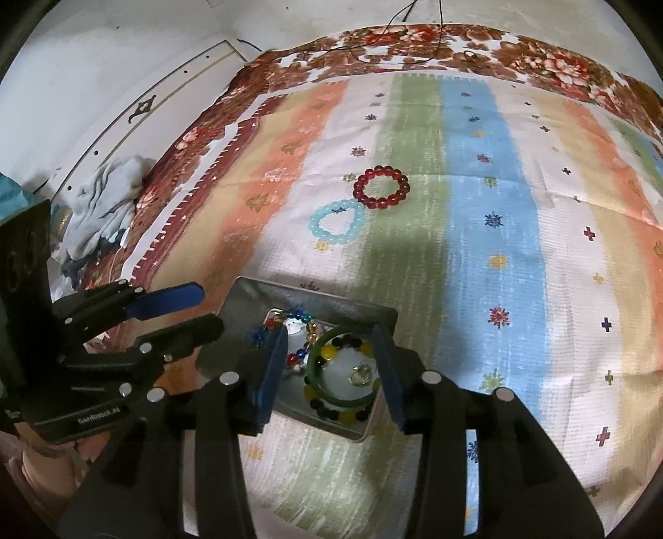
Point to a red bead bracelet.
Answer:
[381,188]

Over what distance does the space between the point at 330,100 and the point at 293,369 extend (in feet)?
1.808

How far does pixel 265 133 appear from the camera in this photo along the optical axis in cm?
49.1

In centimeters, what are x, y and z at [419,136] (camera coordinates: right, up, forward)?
(13.9, 20.9, 34.8)

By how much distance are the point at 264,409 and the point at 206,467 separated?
3.2cm

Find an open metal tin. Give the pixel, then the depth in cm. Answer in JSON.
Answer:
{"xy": [315, 297], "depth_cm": 19.4}

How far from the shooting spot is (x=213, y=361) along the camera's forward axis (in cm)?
18.7

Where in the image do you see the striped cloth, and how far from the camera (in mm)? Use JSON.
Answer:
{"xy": [497, 207], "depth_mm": 249}

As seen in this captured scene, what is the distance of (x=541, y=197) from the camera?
0.231m

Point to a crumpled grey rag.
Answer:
(103, 199)

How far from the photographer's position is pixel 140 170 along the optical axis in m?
0.534

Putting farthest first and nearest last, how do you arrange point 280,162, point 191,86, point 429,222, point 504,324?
1. point 191,86
2. point 280,162
3. point 429,222
4. point 504,324

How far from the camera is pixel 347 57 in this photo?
2.020 feet

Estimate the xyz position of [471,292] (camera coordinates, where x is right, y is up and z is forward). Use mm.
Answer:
(131, -23, 212)

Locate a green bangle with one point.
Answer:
(344, 369)

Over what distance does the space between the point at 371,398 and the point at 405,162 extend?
300 millimetres

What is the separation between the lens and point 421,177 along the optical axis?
30.3 cm

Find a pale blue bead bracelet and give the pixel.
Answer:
(337, 219)

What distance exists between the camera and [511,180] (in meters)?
0.257

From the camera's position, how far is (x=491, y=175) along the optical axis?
271 mm

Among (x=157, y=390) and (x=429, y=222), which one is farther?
(x=429, y=222)

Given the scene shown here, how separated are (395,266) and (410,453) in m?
0.178

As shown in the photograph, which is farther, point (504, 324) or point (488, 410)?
point (504, 324)
